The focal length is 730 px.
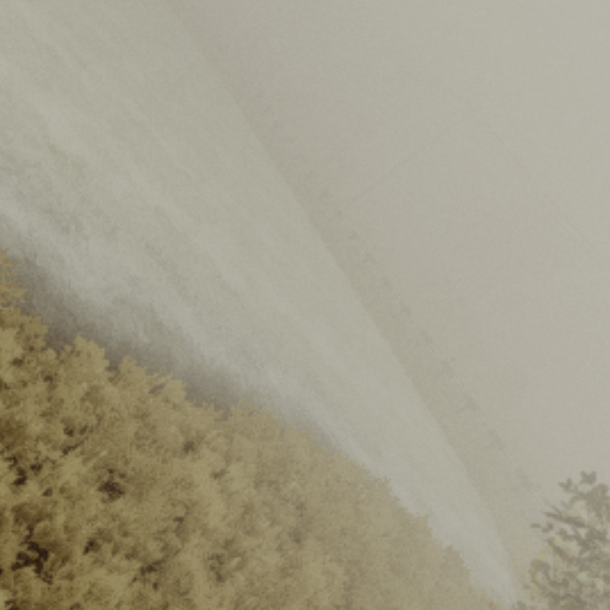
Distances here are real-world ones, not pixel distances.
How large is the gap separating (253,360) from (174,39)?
111ft

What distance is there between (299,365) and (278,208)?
17229 mm

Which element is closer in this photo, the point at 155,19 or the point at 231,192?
the point at 231,192

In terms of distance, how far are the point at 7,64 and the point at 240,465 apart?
32.7 feet

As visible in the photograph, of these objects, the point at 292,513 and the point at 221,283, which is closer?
the point at 292,513

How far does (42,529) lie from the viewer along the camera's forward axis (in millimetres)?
5713

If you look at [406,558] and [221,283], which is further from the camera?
[221,283]

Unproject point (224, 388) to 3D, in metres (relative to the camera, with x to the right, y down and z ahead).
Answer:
(-1.39, 1.36, 11.87)

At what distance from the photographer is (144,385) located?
8728mm

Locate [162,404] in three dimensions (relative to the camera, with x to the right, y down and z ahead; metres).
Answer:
(-1.77, 1.20, 8.69)

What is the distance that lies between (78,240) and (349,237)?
30192 millimetres

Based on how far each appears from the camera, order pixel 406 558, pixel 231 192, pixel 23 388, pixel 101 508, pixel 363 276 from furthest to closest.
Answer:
pixel 363 276 > pixel 231 192 > pixel 406 558 > pixel 23 388 > pixel 101 508

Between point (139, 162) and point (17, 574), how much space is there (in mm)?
13813

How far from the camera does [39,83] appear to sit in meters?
15.1

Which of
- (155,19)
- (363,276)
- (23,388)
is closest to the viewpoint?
(23,388)

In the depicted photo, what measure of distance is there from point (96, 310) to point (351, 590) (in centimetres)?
503

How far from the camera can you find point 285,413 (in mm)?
13784

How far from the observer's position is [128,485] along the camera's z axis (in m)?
7.15
